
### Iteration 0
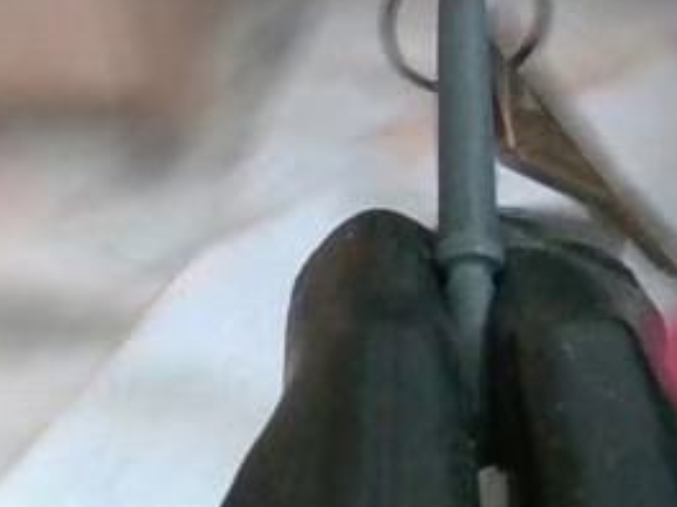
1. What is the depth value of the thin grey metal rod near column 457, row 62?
It's roughly 114 millimetres from the lens.
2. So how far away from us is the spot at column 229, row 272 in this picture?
It's about 920 millimetres away.
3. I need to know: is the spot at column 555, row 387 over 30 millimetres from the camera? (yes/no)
yes
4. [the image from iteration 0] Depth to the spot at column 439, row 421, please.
The depth is 66 millimetres.

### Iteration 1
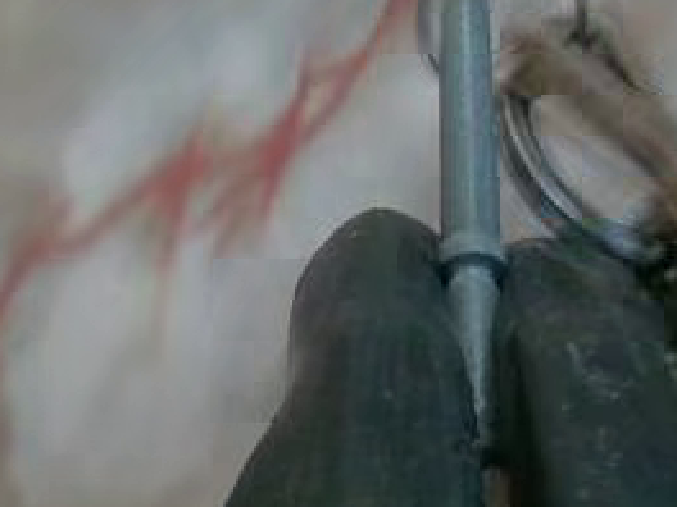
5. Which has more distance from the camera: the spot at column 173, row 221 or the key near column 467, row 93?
The spot at column 173, row 221 is farther.
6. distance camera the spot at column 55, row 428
About 191 millimetres from the camera.
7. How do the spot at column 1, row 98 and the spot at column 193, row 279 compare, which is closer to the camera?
The spot at column 1, row 98 is closer.
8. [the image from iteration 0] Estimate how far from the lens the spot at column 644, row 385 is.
Its depth is about 68 millimetres.
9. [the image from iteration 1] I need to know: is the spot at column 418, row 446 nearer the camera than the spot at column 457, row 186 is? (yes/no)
yes

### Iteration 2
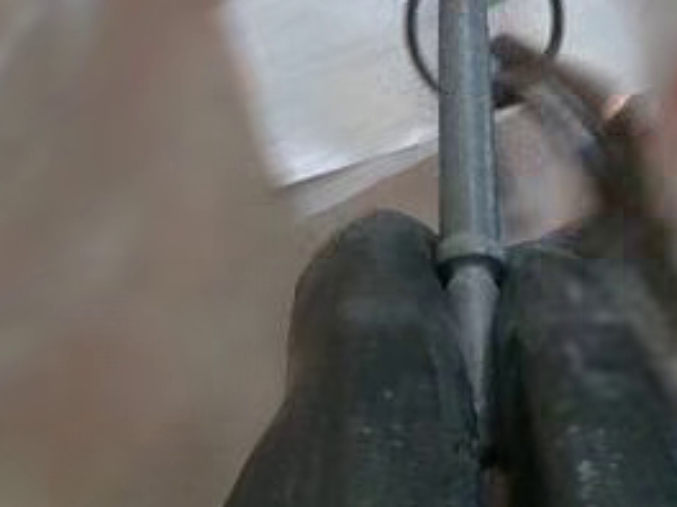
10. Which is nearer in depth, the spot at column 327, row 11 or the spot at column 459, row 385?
Going with the spot at column 459, row 385.
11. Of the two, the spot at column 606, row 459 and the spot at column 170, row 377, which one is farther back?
That would be the spot at column 170, row 377.
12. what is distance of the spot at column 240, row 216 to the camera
The camera is 148 millimetres from the spot at column 240, row 216.

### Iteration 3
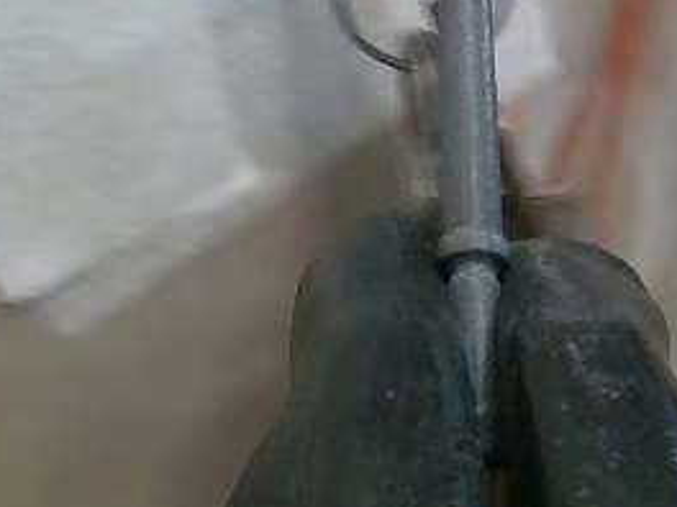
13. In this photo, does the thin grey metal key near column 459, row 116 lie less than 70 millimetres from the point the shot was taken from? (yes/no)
no
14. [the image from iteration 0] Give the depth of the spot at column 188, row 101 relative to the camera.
That's 1000 millimetres.
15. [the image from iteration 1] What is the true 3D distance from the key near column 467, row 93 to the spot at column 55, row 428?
The distance is about 112 millimetres.
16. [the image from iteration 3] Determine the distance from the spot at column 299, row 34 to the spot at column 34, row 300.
It comes to 44 millimetres.
